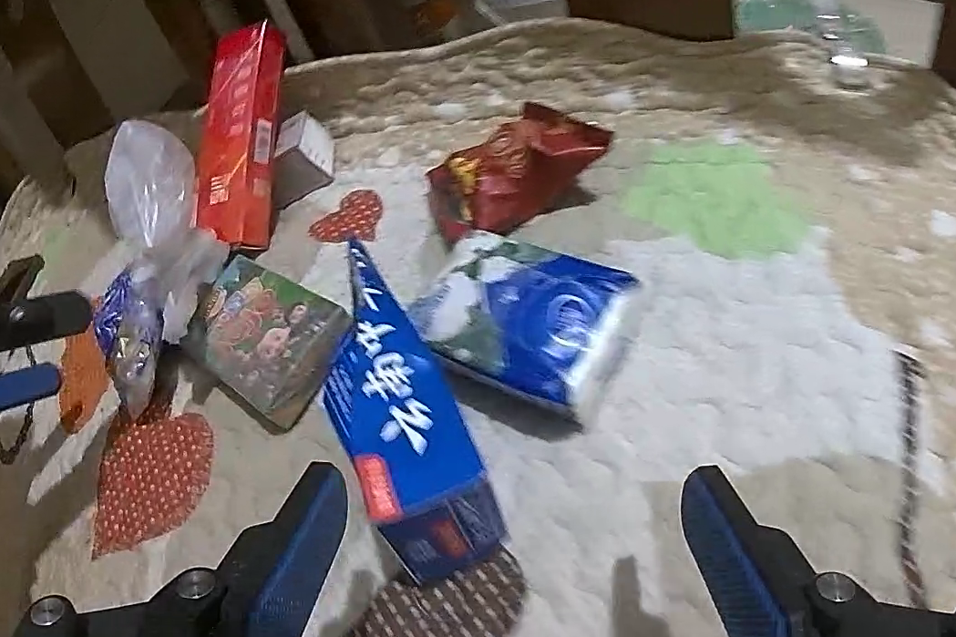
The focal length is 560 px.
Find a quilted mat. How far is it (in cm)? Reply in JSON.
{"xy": [752, 333], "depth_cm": 19.7}
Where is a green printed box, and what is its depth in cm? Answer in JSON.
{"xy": [269, 333], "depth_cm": 22.6}
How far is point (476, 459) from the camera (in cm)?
14.4
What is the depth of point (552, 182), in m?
0.245
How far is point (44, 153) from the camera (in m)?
0.403
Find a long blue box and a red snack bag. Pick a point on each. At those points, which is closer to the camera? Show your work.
Long blue box: pixel (406, 415), depth ≈ 15.7 cm
Red snack bag: pixel (515, 169), depth ≈ 23.8 cm
Compare the depths: 15.7 < 23.8
Closer to the camera: long blue box
